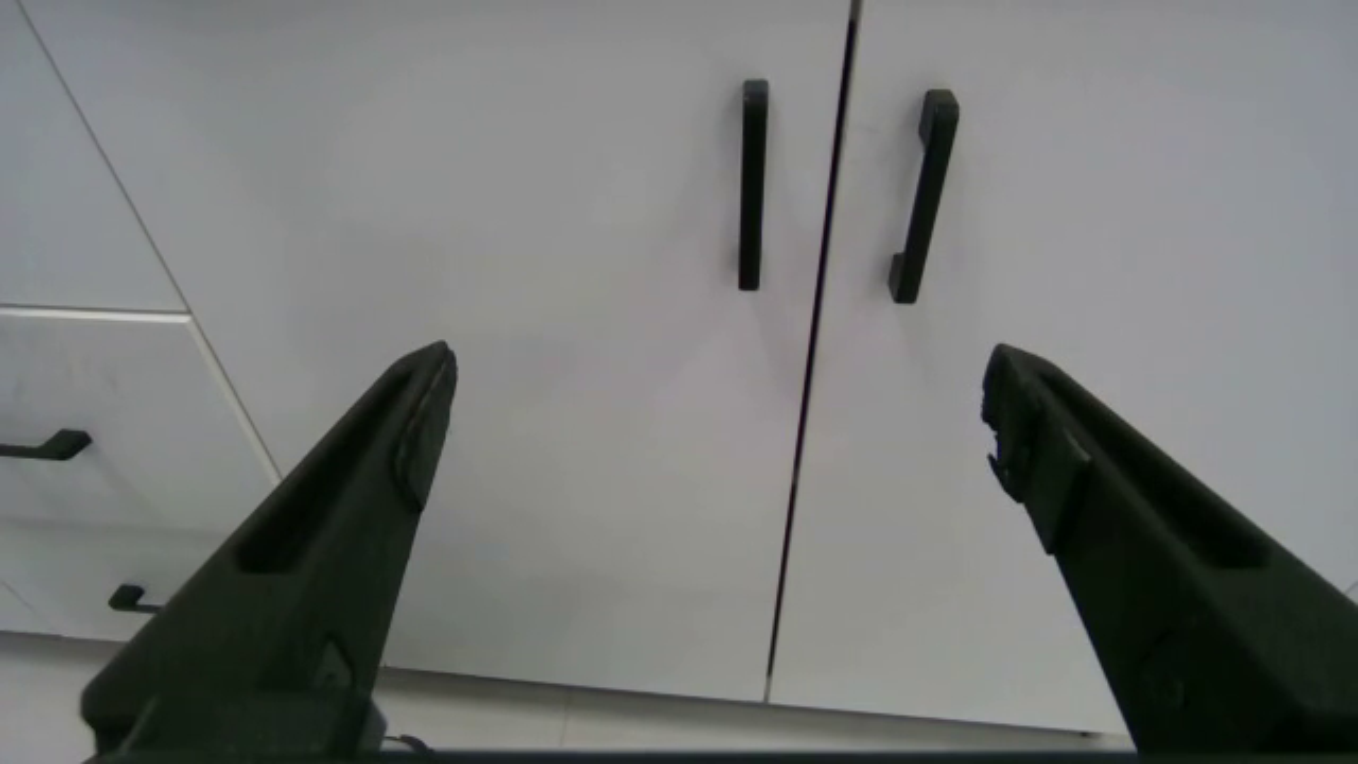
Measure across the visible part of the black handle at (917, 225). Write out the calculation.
Physical span ≈ 11.3 cm
Endpoints: (903, 301), (945, 89)
Apparent span = √((945 − 903)² + (301 − 89)²) = 216 px
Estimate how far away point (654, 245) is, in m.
0.40
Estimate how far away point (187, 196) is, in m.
0.39
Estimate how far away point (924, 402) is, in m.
0.46
